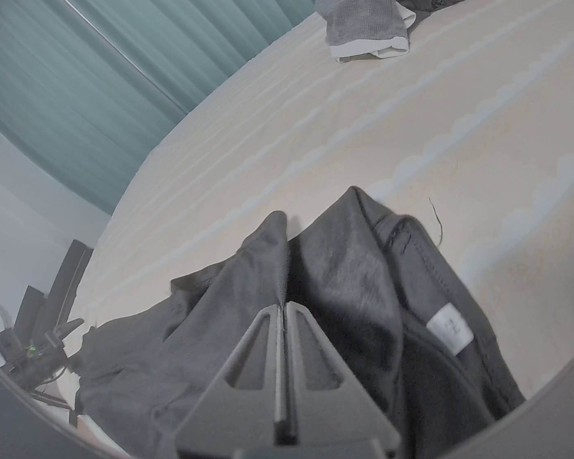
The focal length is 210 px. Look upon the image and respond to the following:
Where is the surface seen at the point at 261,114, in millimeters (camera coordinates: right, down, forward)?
(-44, -198, 334)

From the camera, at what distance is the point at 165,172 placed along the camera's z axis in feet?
1.853

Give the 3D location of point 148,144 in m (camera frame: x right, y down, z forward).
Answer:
(-1.184, -0.690, 1.504)

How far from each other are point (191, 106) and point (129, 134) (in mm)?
622

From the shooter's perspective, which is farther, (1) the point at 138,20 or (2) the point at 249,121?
(1) the point at 138,20

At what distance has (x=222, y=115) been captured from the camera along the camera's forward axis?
0.503 meters

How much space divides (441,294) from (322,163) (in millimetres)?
143

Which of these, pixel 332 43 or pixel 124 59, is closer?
pixel 332 43

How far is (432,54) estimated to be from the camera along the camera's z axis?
16.4cm

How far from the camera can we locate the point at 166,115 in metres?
1.346

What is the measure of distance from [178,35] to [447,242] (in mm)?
1675

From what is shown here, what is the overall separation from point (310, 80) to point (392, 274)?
328mm

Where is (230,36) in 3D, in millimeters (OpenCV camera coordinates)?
(-362, -1227, 999)

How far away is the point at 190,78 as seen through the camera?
116.8 cm

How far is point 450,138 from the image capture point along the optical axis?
12.2 centimetres

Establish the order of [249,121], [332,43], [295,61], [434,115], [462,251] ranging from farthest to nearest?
[295,61], [249,121], [332,43], [434,115], [462,251]

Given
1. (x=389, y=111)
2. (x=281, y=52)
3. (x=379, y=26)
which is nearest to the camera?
(x=389, y=111)

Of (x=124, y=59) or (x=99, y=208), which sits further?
(x=99, y=208)

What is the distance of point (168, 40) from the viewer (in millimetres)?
928

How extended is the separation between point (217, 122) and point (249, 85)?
0.531ft

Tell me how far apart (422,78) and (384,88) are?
1.67 inches

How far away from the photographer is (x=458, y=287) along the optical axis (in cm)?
8.6

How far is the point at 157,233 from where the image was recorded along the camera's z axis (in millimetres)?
350
